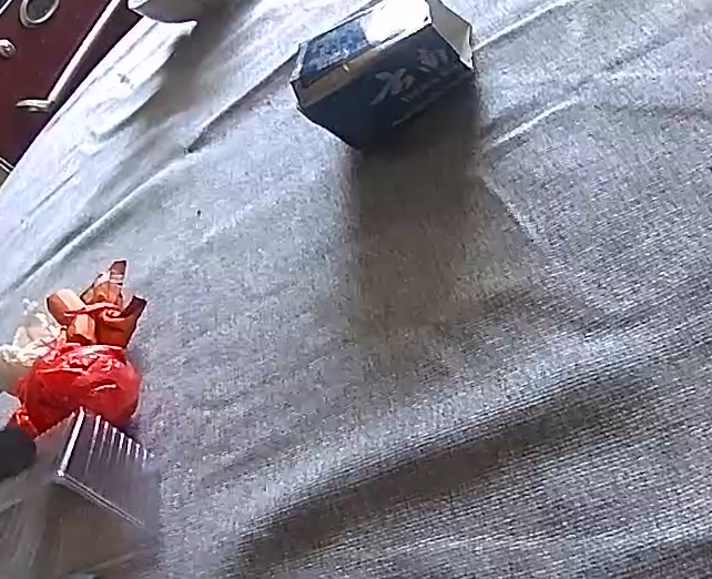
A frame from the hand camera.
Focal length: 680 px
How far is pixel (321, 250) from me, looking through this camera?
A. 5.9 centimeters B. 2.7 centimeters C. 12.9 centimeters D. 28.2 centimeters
D
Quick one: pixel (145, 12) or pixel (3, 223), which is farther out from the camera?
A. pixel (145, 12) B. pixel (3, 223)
B
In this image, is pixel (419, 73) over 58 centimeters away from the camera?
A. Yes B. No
B
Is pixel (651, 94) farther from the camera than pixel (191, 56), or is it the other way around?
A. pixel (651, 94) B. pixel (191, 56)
B
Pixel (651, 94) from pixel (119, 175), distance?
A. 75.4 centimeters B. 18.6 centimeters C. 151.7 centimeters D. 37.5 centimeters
D
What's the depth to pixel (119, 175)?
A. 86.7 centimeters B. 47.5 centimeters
B
